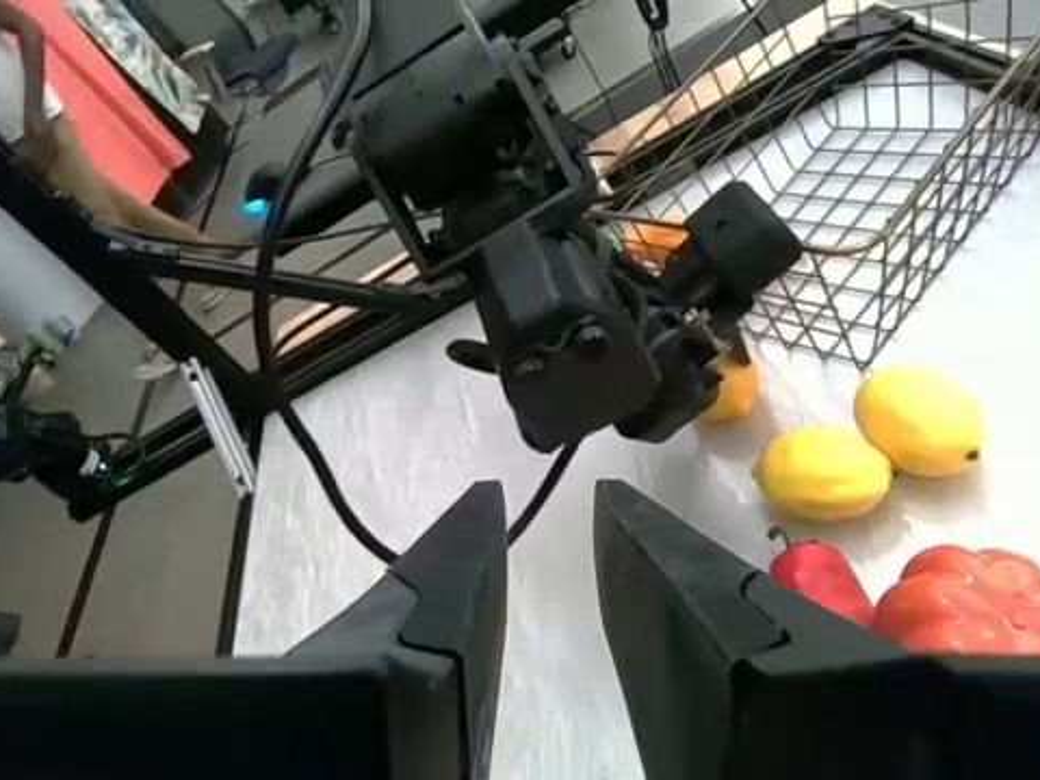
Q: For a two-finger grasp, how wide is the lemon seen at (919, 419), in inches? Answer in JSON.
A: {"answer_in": 2.6}
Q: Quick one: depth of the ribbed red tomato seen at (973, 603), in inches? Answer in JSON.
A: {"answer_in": 10.8}
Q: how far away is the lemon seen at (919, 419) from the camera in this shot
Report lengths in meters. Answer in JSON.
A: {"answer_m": 0.353}
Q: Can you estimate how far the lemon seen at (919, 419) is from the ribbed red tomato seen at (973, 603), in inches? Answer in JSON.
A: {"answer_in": 4.3}
